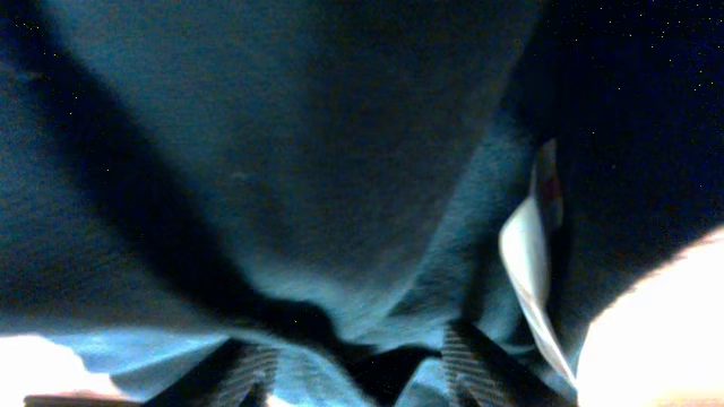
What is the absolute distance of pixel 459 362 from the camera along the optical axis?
8.2 cm

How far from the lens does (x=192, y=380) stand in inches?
2.39

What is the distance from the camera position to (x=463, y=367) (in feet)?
0.261

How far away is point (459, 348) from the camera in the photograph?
82mm

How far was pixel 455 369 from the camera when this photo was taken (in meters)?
0.087

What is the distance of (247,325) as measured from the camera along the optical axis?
0.308 feet

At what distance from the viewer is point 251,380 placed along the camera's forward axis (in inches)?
3.10
